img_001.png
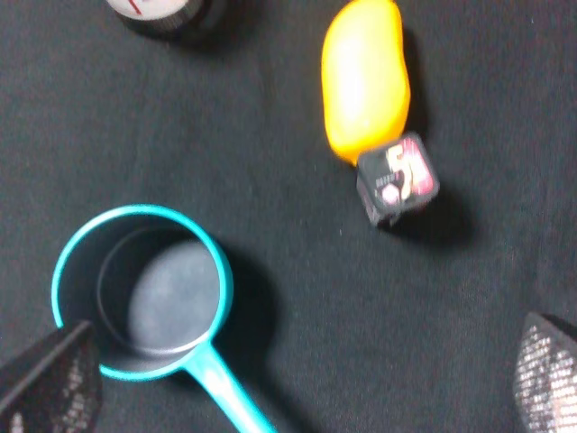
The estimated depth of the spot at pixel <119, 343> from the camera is 0.405 metres.
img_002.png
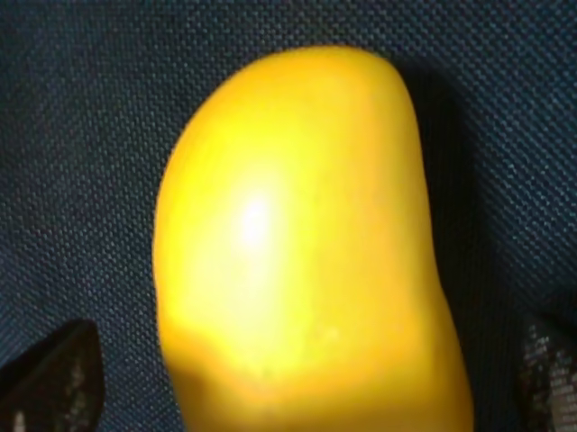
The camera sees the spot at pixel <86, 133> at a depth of 0.146 metres.
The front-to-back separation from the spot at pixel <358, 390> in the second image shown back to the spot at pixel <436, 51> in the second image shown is 0.034 metres.
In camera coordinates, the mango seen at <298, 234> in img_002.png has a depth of 0.096 metres.
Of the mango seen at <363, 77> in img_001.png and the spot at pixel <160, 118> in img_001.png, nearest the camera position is the mango seen at <363, 77> in img_001.png.
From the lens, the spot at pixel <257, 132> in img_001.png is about 0.431 metres away.
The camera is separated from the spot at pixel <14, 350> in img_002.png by 0.166 metres.
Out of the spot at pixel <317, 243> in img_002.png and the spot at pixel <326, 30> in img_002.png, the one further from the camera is the spot at pixel <326, 30> in img_002.png.
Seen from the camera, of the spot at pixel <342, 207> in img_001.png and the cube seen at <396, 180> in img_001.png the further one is the spot at pixel <342, 207> in img_001.png.
